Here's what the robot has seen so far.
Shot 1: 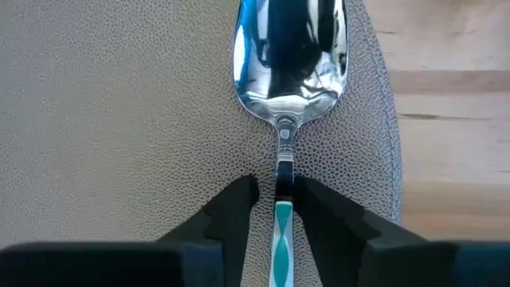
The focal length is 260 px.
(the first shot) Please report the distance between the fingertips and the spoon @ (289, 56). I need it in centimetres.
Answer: about 5 cm
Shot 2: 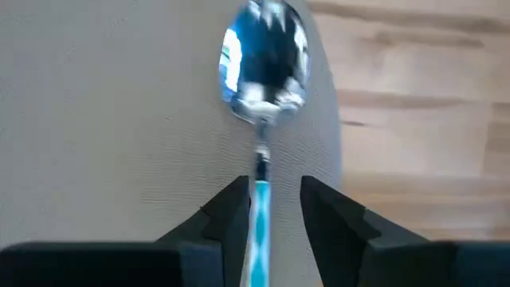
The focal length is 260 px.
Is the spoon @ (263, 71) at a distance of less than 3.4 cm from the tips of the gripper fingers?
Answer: no
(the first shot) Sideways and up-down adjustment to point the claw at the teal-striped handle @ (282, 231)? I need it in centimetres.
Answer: right: 0 cm, down: 1 cm
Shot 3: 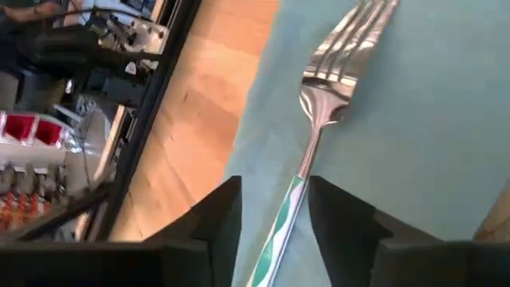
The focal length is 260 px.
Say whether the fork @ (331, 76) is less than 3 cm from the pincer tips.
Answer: no
